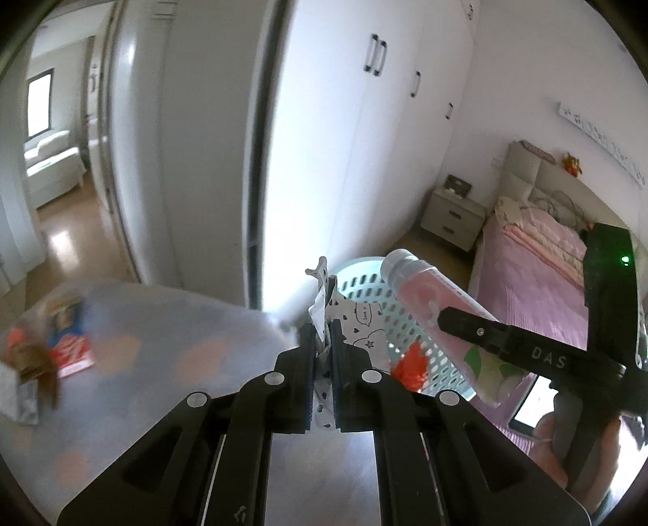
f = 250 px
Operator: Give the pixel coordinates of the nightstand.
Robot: (454, 219)
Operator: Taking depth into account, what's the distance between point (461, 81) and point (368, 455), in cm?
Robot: 224.1 cm
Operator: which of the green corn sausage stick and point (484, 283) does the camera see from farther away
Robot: I don't see the green corn sausage stick anywhere in the frame.
